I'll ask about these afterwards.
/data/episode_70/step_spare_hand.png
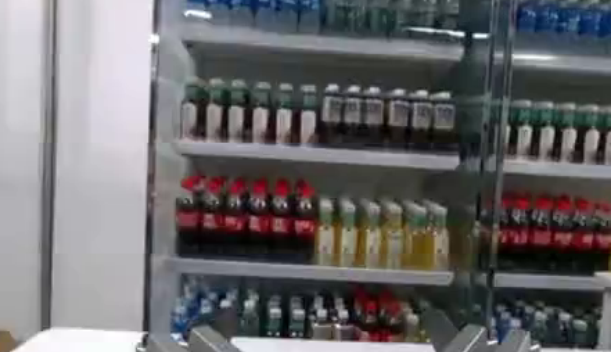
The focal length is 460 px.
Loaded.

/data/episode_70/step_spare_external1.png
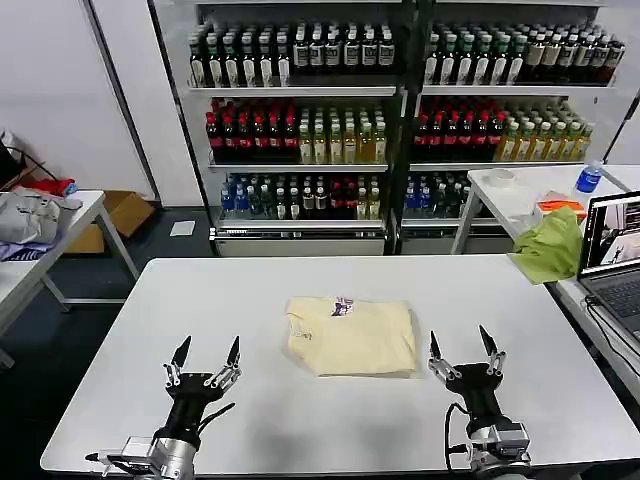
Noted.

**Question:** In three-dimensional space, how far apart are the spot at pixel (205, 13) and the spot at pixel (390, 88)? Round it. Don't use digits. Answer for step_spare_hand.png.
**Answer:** two feet

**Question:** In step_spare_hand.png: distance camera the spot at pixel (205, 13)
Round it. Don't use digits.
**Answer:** five feet

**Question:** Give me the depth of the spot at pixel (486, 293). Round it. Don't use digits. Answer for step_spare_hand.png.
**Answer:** four feet

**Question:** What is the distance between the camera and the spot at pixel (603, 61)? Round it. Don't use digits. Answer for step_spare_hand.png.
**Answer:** five feet

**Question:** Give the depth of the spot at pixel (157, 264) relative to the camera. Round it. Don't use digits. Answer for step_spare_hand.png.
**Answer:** four feet

